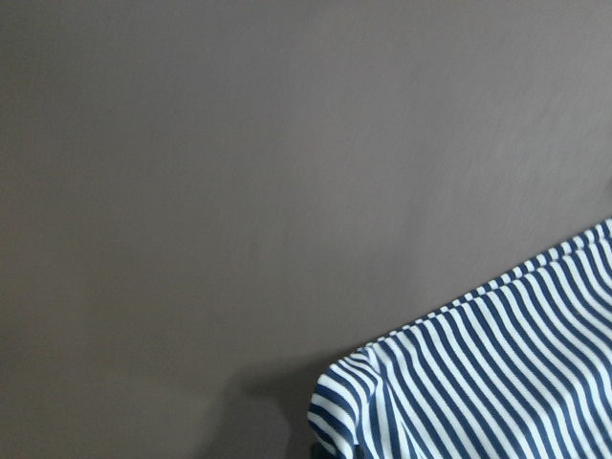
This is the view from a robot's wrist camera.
The camera's distance to the spot at (90, 233) comes out to nineteen centimetres.
Between the spot at (347, 404) and the spot at (422, 211), the more distant from the lens is the spot at (422, 211).
The z-distance from the camera to the spot at (12, 183) is nineteen centimetres.
Along the camera's viewing axis, the spot at (272, 176) is twenty centimetres out.
